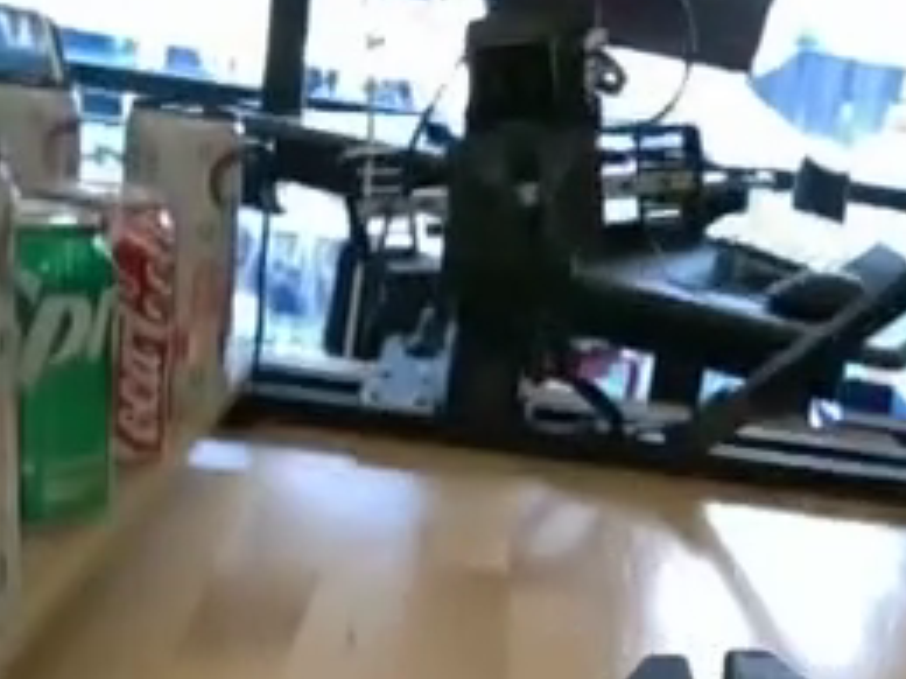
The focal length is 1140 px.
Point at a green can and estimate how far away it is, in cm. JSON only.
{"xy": [64, 267], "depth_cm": 41.7}
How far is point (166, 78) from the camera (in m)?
3.332
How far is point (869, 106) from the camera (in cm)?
338.6
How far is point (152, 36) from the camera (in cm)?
329.1
